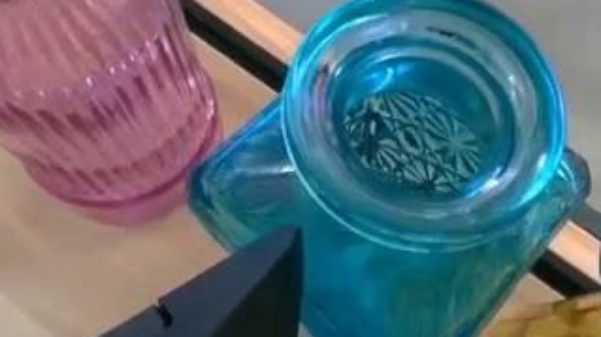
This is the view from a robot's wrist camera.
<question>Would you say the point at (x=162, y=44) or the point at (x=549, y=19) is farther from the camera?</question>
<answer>The point at (x=549, y=19)</answer>
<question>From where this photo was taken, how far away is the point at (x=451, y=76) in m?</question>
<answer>Around 0.102 metres</answer>
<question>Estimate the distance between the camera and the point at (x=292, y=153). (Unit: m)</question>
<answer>Around 0.098 metres</answer>
